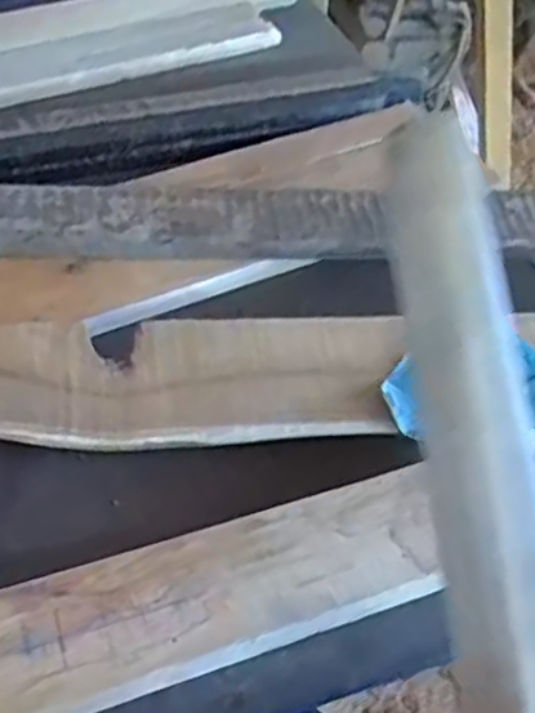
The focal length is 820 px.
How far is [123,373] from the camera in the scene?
429 mm

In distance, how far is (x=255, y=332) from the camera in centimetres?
46.0

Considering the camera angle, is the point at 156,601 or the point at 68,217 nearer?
the point at 156,601

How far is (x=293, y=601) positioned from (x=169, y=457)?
0.343ft

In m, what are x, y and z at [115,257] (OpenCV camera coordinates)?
(-0.092, -0.057, 0.499)

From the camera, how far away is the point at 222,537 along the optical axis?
14.55 inches

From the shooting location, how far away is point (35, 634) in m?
0.32

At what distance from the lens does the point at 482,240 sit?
300mm

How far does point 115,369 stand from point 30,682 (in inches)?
6.86

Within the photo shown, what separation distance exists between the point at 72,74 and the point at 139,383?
31.1 centimetres

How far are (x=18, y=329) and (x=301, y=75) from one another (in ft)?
1.04

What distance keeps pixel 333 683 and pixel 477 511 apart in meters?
0.11

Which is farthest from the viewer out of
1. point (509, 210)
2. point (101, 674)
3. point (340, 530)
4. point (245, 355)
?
point (509, 210)

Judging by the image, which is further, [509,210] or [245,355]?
[509,210]

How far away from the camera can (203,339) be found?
0.45 m

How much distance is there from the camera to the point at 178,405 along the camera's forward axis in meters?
0.43

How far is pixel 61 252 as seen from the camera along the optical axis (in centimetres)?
49.0

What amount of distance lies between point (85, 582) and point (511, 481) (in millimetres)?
180

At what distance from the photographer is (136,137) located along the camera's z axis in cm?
58.5

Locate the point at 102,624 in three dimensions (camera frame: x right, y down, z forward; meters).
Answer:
(-0.070, 0.114, 0.329)

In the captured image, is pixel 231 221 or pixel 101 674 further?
pixel 231 221

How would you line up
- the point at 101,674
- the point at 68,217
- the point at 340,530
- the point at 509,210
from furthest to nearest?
the point at 509,210, the point at 68,217, the point at 340,530, the point at 101,674

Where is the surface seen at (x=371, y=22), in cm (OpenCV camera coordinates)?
(17.4, -56.3, 154.1)
